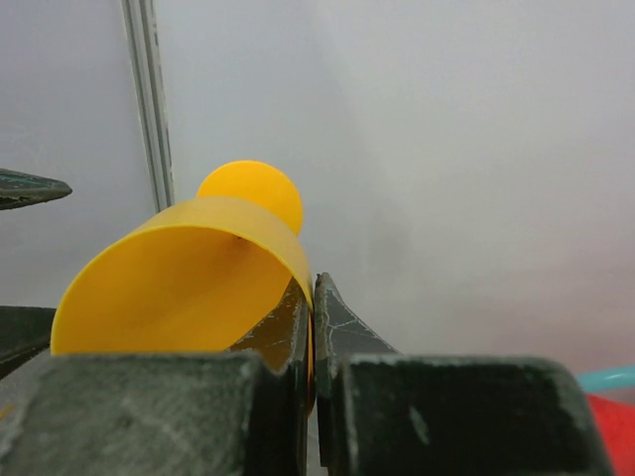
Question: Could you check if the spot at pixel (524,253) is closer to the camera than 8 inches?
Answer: No.

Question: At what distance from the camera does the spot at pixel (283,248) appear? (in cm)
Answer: 12.5 centimetres.

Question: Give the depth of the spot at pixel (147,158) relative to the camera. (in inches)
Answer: 28.0 inches.

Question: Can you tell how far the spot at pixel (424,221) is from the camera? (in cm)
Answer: 44.5 centimetres.

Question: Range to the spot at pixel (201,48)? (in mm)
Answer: 549 millimetres.

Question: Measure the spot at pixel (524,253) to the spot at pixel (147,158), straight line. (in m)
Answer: 0.636 metres.

